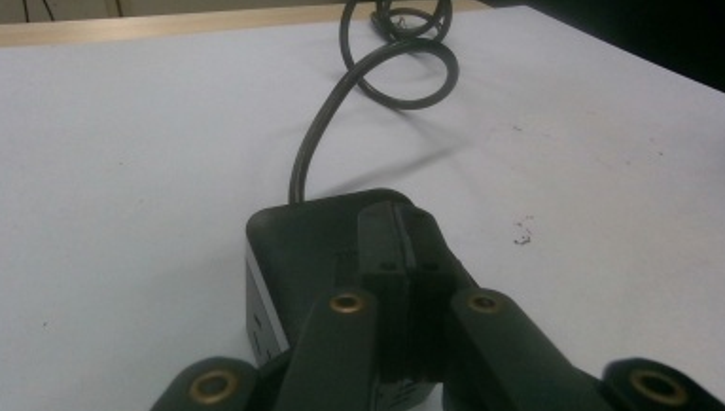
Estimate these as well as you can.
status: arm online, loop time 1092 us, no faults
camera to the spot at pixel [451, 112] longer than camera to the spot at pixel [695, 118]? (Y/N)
N

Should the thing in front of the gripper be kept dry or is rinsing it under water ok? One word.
Dry

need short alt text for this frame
A robot gripper over a black power block with a looping cable on a white surface.

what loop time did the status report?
The reported loop time is 1092 us.

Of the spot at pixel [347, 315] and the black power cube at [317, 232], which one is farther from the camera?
The black power cube at [317, 232]

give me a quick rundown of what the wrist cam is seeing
A dark gripper is reaching over a black power block with outlets on its side. A dark cable leaves the back of the block and loops across a white surface that has a few small dark marks. There's a light wood-coloured strip along the far edge.

